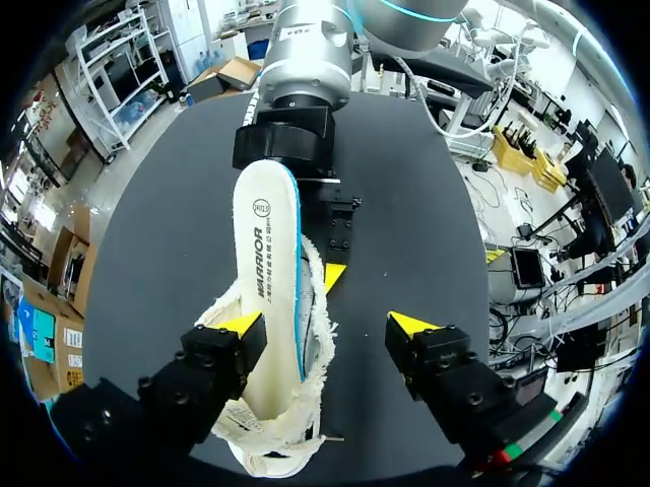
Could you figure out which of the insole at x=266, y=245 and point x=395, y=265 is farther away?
point x=395, y=265
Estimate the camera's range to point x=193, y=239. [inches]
10.1
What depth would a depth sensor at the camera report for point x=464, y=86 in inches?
29.0
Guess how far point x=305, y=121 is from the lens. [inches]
6.4
